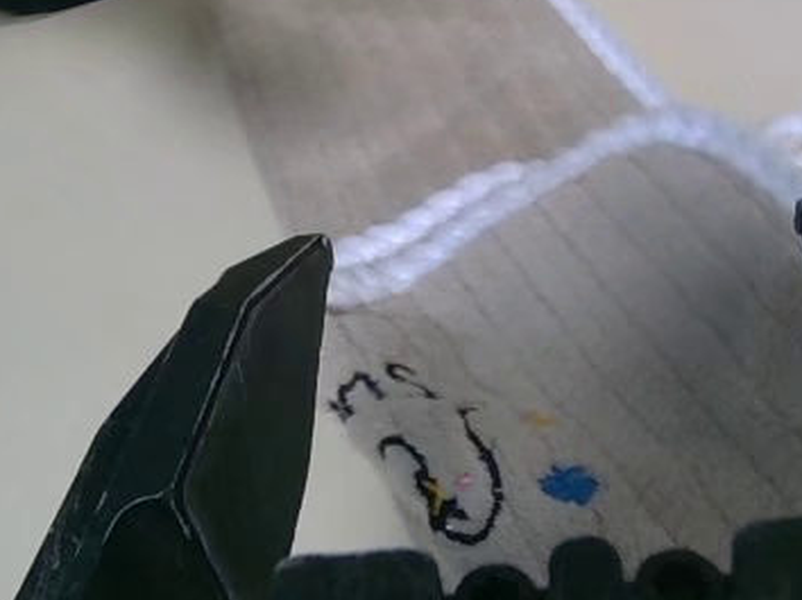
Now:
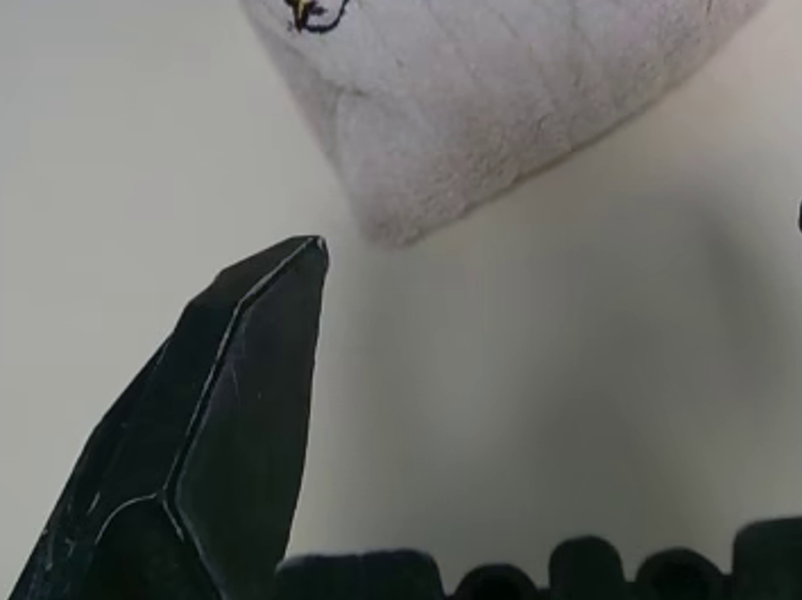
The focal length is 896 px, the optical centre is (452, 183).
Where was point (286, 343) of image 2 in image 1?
on the gripper
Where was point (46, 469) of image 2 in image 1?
out of view
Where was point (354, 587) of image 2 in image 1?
on the gripper
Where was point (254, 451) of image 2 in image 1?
on the gripper
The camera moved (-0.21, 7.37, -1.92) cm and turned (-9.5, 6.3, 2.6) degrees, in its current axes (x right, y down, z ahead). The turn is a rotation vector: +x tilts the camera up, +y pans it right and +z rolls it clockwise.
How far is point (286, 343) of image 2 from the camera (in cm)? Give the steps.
In image 1: it moves with the camera, so can't triangulate
Depth: about 11.1 cm
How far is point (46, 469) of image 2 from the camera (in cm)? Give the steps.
In image 1: out of view, so can't triangulate
Depth: about 17.0 cm
